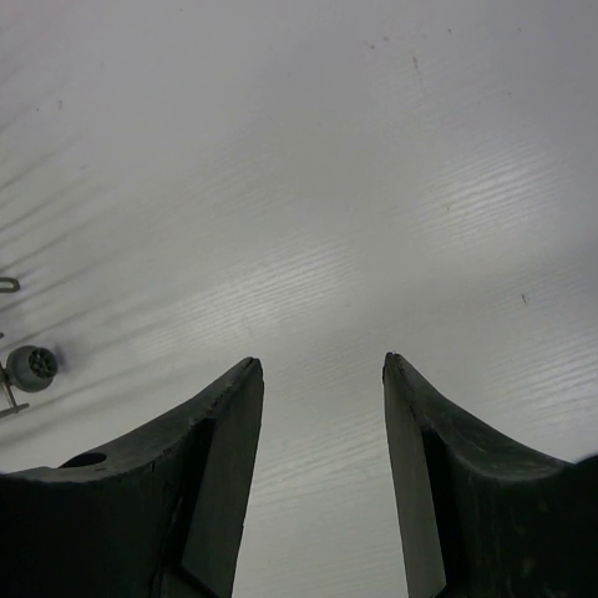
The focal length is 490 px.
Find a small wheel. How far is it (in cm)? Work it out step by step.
Location: (33, 365)
Edge pixels: (27, 391), (35, 347)
Size in the image = sqrt((35 - 27)^2 + (391 - 347)^2) = 45 px
Actual size ≈ 3.3 cm
Distance from the camera = focal length * actual size / size in the image = 490 * 3.3 / 45 = 35.9 cm
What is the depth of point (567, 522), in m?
0.036
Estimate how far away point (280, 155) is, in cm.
34.0
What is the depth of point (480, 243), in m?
0.319
